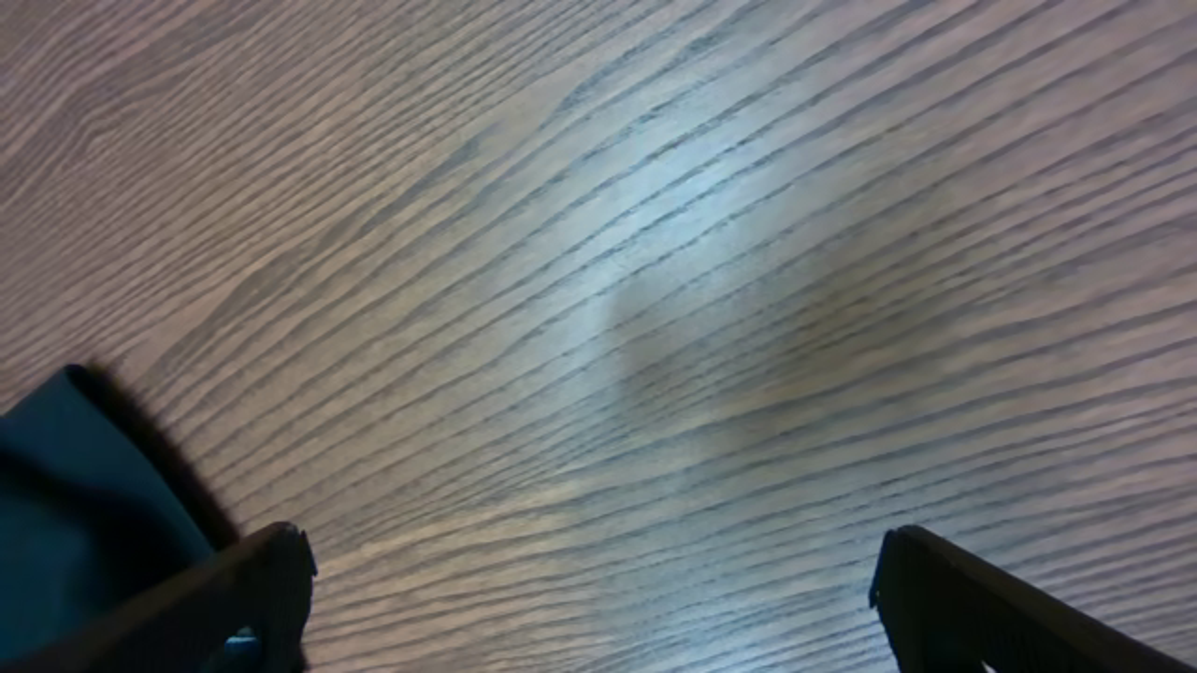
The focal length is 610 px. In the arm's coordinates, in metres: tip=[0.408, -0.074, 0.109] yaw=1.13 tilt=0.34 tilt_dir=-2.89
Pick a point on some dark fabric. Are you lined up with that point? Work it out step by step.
Dark fabric: pixel (101, 533)
Where the gripper would land: (670, 382)
Offset right in the picture ~ -0.262 m
Offset up in the picture ~ -0.090 m
Picture right, in the arm's axes = (cos(yaw), sin(yaw)) = (cos(1.13), sin(1.13)) = (0.427, 0.904)
Picture up, in the arm's axes = (-sin(yaw), cos(yaw)) = (-0.904, 0.427)
Move = offset right * picture right + offset up * picture up = -0.262 * (0.427, 0.904) + (-0.090) * (-0.904, 0.427) = (-0.031, -0.275) m
New position = tip + move = (0.408, -0.074) + (-0.031, -0.275) = (0.377, -0.349) m
Length of the move = sqrt((-0.031)**2 + (-0.275)**2) = 0.277 m
Lined up (within 0.02 m)? 0.277 >= 0.02, so no
